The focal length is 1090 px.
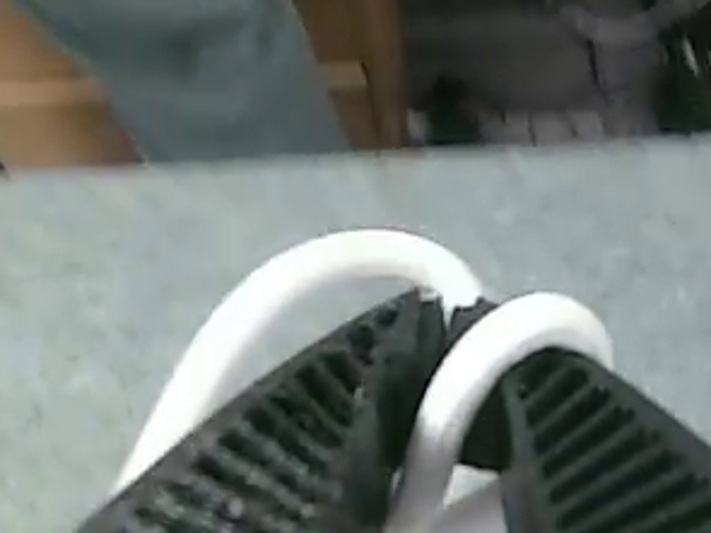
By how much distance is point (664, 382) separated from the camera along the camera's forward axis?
0.414m

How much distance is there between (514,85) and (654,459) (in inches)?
49.32

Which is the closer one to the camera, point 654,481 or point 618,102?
point 654,481

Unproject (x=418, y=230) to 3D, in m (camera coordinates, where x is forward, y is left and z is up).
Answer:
(0.473, -0.027, 0.015)

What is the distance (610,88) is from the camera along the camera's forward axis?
1.290 meters

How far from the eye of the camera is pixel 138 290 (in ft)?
1.555

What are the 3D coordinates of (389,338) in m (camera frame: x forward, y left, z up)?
(0.125, -0.004, -0.008)

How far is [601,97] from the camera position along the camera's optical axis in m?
1.286

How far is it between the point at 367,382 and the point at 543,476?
0.023m

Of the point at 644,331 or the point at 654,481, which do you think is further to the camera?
the point at 644,331

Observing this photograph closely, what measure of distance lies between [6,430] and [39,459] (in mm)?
20

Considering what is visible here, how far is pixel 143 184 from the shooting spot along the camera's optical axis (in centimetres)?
50.9

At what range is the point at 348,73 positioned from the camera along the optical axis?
3.937ft

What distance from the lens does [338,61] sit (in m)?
1.189

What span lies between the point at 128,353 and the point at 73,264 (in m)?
0.055

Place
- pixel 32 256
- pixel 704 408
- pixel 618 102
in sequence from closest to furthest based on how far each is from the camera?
pixel 704 408 → pixel 32 256 → pixel 618 102

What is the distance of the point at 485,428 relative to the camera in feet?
0.411

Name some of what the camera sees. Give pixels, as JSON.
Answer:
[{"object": "cord", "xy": [285, 283]}]
